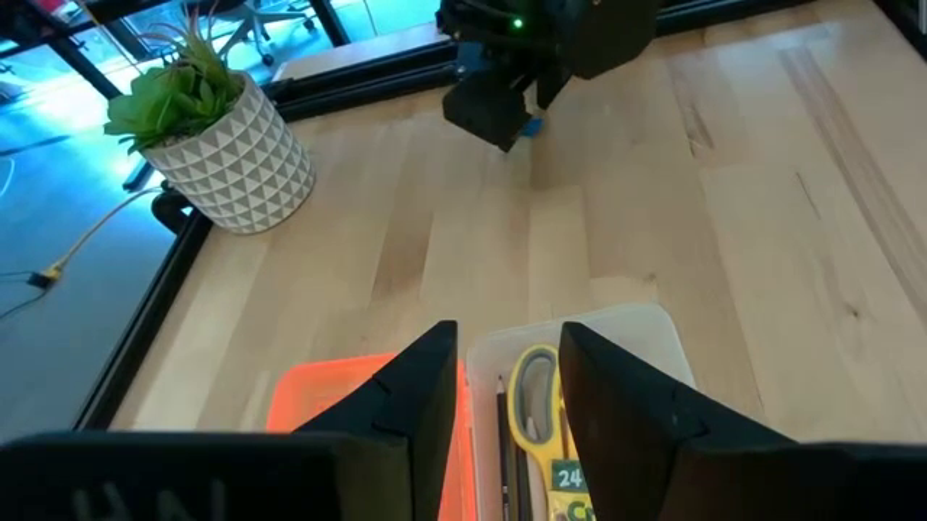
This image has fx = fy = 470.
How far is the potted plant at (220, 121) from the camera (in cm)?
45.6
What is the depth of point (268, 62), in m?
2.992
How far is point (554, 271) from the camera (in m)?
0.377
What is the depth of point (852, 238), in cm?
31.9
